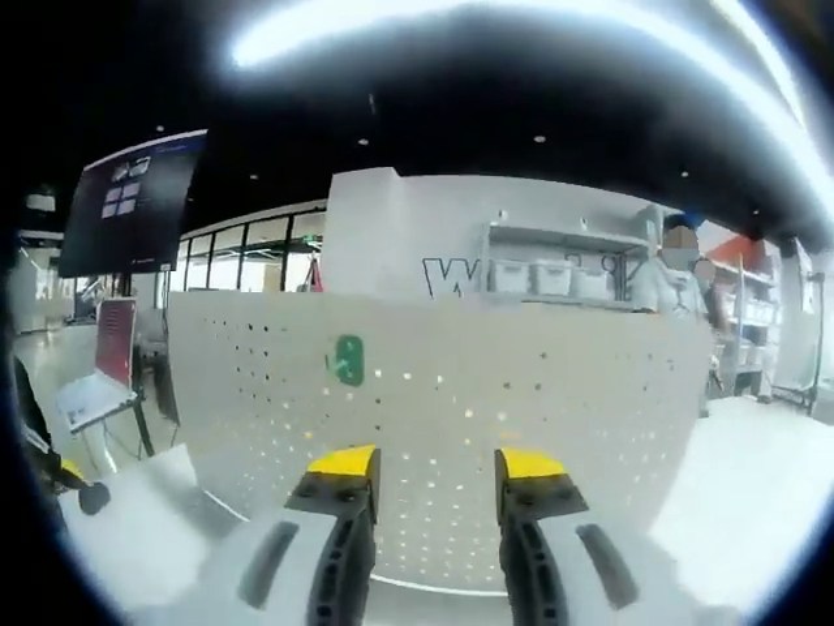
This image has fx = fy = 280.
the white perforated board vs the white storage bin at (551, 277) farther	The white storage bin.
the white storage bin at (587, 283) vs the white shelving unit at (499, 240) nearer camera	The white storage bin.
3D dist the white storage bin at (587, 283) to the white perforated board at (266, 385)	86.2 inches.
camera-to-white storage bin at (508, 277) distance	78.6 inches.
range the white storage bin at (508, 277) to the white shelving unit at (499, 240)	21.6 inches.
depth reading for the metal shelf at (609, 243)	80.2 inches.
